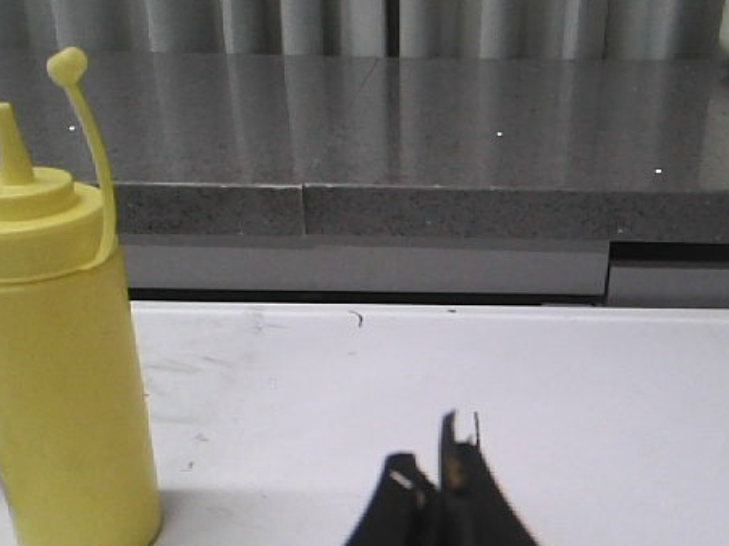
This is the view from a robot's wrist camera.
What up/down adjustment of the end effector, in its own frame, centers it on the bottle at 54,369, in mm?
64 mm down.

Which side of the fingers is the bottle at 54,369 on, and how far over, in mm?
145 mm to the left.

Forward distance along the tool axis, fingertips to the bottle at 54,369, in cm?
17.8 cm.

